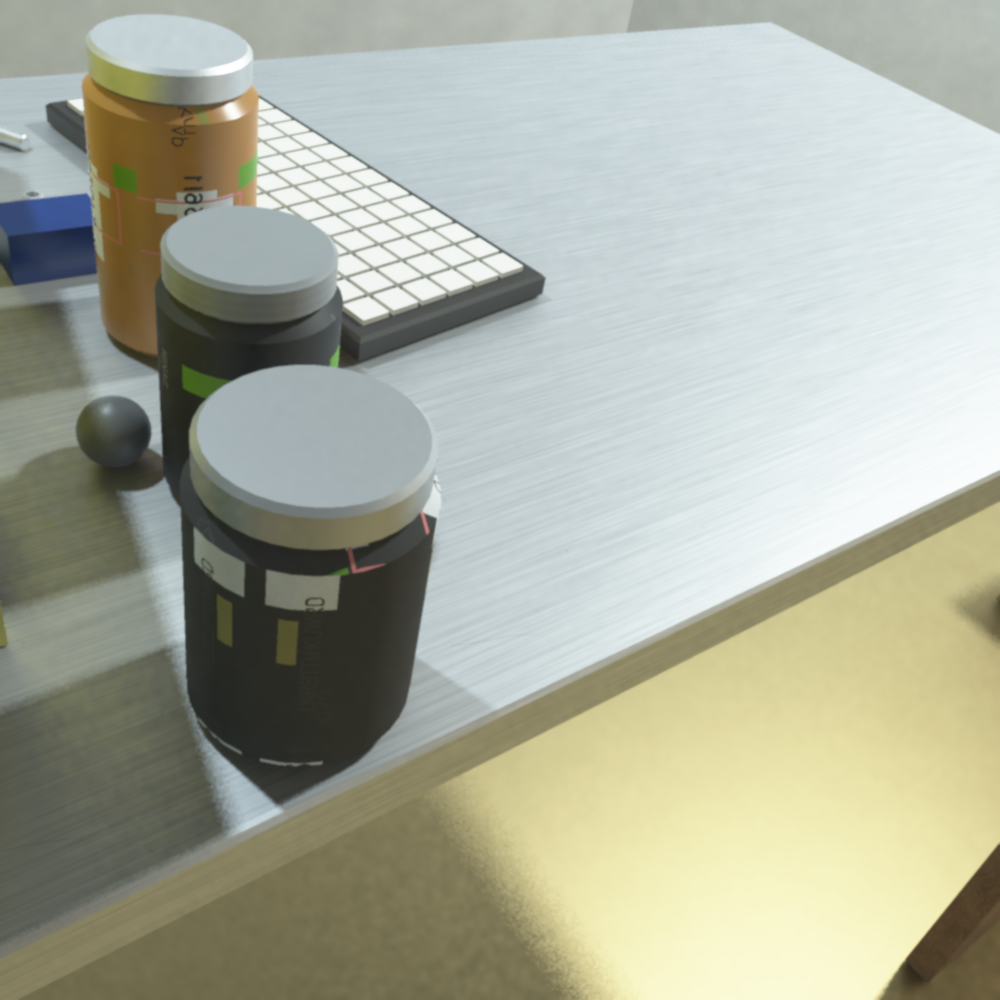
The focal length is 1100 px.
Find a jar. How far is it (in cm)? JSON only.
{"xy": [305, 560], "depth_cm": 29.1}
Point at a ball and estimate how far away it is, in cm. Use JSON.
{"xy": [113, 431], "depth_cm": 42.6}
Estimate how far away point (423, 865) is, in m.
1.181
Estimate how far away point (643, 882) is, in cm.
120.8
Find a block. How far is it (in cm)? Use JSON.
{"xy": [47, 239], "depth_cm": 52.7}
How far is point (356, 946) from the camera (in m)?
1.101
